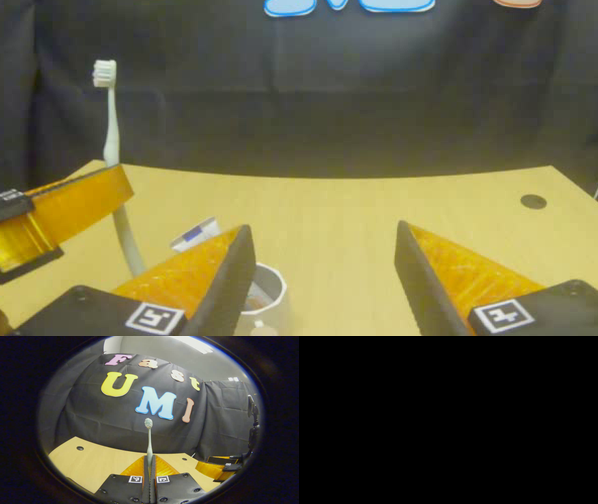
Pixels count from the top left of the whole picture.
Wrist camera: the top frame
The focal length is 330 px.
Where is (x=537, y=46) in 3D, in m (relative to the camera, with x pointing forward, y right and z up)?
(0.500, 0.499, 0.262)

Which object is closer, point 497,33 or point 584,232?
point 584,232

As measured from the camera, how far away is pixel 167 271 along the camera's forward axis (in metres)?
0.112

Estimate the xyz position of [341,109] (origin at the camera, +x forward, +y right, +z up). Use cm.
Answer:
(65.7, 8.7, 13.6)

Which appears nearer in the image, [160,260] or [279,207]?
[160,260]

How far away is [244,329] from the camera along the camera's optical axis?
0.250 m

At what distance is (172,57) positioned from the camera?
2.219 feet

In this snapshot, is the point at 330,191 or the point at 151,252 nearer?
the point at 151,252

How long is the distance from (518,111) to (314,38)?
1.567 feet

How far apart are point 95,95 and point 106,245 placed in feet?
1.811

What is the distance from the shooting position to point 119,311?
75 mm

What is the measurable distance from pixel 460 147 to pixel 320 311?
1.642ft

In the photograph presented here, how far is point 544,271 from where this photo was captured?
323 mm

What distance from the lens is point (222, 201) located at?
573 millimetres

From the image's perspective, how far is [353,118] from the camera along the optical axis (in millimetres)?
660

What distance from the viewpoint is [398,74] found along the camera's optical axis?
1.957ft

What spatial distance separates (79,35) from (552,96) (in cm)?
122.6

